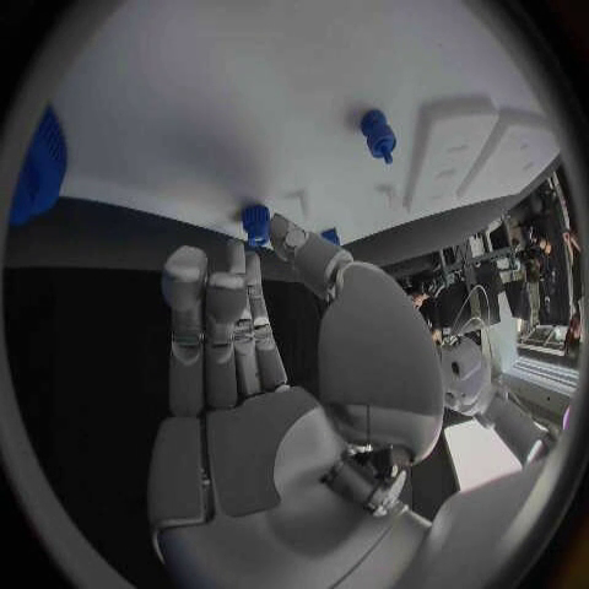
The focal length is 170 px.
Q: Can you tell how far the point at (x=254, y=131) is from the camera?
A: 6 cm or so.
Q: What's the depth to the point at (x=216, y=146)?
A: It's 6 cm away.
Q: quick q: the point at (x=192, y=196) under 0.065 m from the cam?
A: Nope
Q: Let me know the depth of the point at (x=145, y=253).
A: Approximately 14 cm.
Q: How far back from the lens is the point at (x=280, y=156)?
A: It's roughly 8 cm from the lens.
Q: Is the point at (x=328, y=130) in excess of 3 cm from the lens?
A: Yep
